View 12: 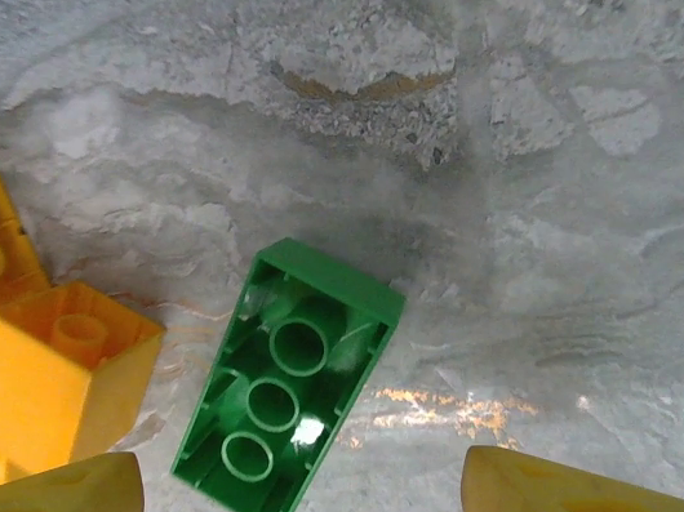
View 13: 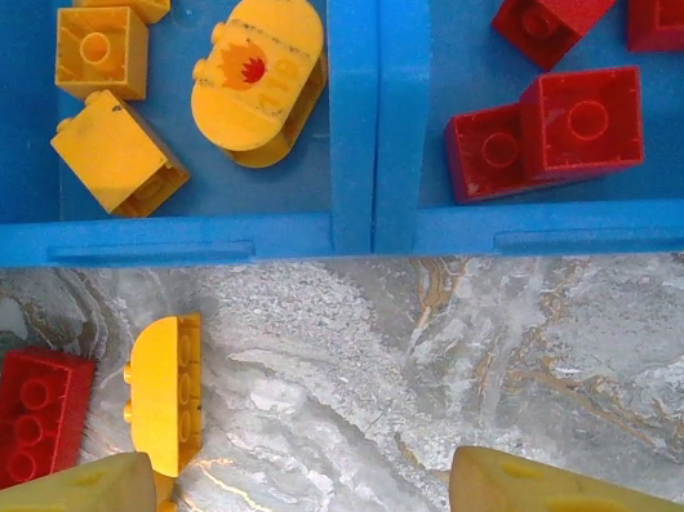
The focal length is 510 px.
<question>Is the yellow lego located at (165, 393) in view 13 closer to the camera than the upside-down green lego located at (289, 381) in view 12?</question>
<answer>Nope</answer>
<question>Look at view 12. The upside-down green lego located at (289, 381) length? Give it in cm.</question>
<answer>6.6 centimeters</answer>
